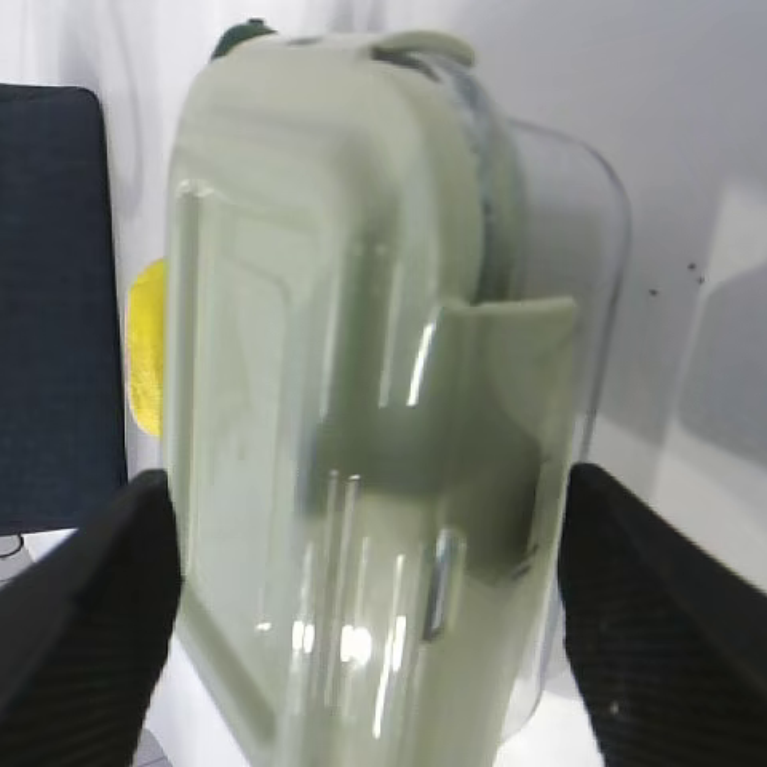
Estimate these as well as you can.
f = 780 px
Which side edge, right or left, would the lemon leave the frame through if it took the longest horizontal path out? Right
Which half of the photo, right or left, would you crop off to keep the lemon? Right
